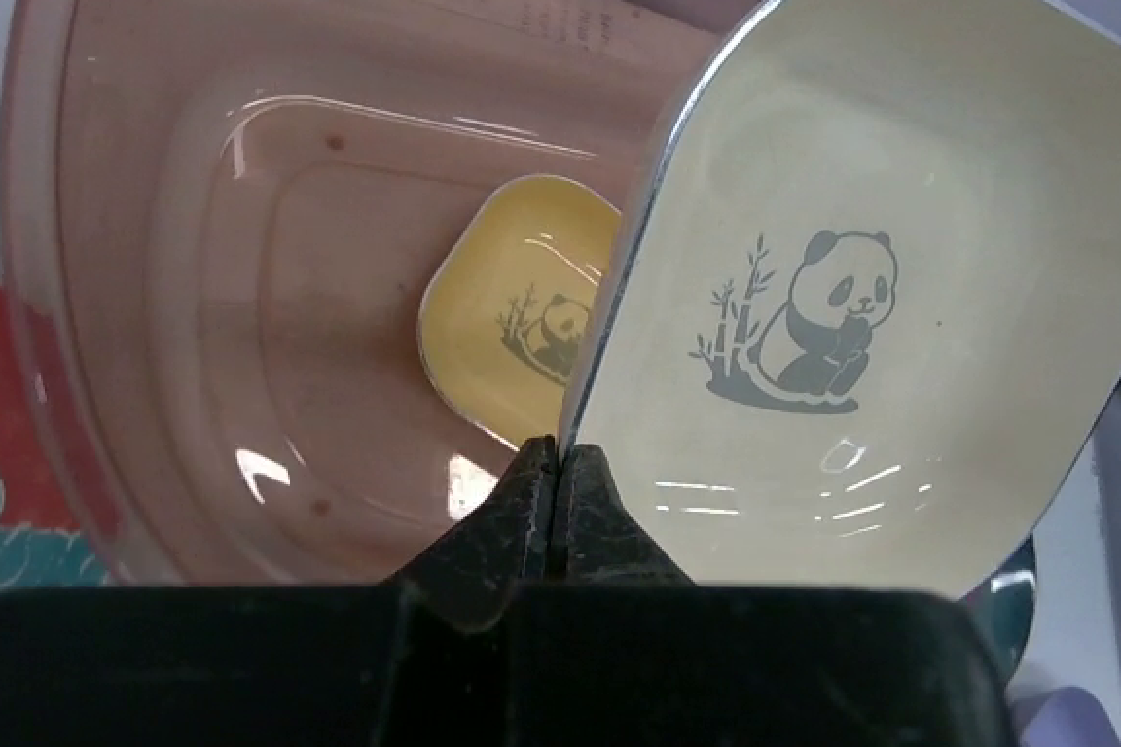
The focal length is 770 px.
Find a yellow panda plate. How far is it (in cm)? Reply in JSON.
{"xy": [508, 300], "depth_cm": 40.9}
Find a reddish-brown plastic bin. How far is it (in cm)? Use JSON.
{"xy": [181, 290], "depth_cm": 34.8}
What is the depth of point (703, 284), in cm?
17.5
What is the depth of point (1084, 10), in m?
0.48
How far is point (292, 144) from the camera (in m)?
0.38
